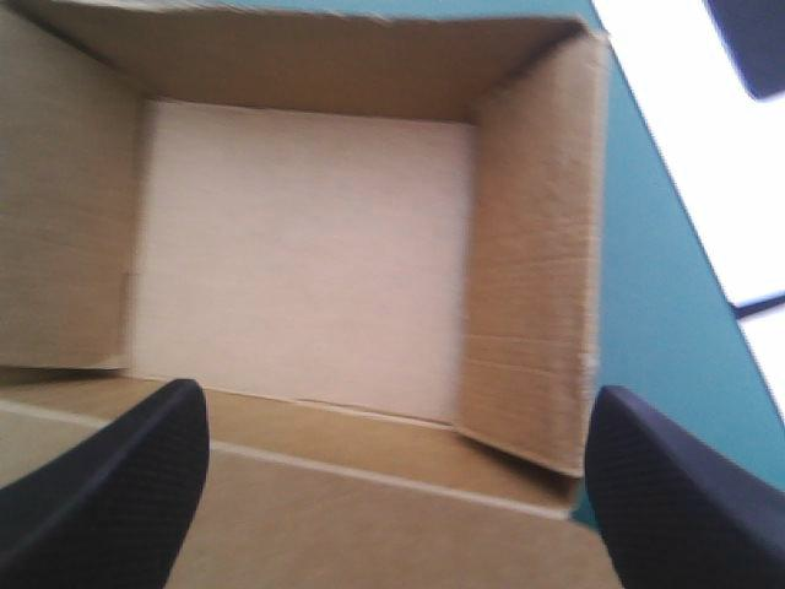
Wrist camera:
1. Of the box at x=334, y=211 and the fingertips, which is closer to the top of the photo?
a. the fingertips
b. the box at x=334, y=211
b.
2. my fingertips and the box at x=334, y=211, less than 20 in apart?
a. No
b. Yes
b.
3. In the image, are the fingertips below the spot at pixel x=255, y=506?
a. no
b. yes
a.
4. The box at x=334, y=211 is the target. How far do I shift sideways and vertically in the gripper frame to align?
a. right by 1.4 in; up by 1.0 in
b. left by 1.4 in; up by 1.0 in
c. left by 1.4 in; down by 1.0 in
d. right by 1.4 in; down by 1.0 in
c.
